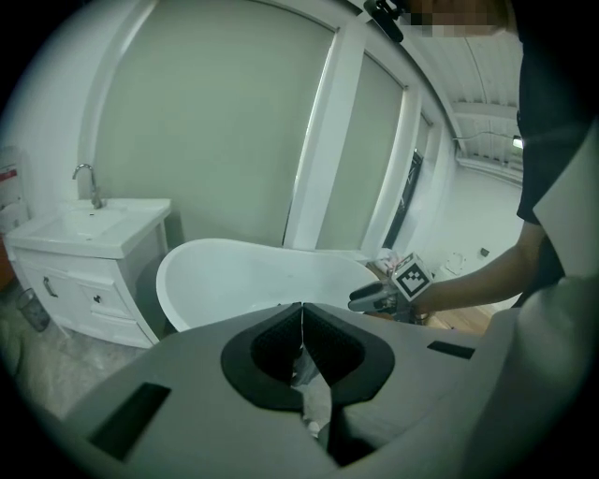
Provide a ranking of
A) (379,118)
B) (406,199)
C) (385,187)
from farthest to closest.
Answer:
(406,199) > (385,187) > (379,118)

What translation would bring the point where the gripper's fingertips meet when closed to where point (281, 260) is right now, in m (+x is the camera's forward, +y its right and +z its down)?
(0.908, -0.151, 0.132)

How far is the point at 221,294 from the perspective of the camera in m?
0.751

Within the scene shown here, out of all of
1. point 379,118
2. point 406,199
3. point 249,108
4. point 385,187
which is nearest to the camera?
point 249,108

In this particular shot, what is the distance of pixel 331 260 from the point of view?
3.899 feet

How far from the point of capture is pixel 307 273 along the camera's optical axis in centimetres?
115.1

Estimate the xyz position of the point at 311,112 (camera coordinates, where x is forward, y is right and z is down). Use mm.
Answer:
(890, 81, -949)

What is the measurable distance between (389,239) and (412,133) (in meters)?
1.618

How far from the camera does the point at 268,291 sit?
1.031m

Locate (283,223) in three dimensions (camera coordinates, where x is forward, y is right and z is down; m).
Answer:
(1.189, -0.149, -0.104)

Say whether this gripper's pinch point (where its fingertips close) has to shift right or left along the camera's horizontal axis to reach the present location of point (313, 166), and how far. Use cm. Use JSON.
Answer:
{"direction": "right", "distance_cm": 7.7}

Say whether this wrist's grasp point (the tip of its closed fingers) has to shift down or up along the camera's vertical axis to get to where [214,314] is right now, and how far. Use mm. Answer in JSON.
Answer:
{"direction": "down", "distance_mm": 369}

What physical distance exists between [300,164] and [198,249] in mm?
903

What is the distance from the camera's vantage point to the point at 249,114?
2.434 feet

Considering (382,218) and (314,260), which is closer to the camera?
(314,260)

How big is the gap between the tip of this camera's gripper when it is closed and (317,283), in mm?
1167

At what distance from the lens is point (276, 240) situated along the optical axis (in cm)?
123.3

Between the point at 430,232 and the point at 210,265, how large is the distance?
3123mm

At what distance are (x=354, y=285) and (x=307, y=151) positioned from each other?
1137mm

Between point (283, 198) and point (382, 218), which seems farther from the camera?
point (382, 218)

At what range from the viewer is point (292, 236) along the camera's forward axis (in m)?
1.124

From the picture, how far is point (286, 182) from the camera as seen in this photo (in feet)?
3.480

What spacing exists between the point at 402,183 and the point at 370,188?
1.304 feet

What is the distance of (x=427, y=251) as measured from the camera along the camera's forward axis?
2.101 metres

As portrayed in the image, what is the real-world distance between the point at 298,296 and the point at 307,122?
1.423m

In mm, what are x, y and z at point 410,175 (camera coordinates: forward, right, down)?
(1817, 1738, -952)

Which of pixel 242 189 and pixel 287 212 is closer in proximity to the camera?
pixel 242 189
